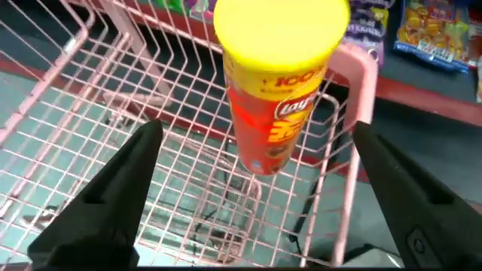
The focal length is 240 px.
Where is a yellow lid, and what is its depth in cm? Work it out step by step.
Location: (280, 35)
Edge pixels: (218, 36), (342, 36)
Size in pixels = 342 - 218 = 124 px
Real size ≈ 6.8 cm
Distance from the camera = focal length × real size / size in pixels = 240 × 6.8 / 124 = 13.2 cm
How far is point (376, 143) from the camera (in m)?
0.11
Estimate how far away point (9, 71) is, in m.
0.84
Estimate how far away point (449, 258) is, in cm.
6.9
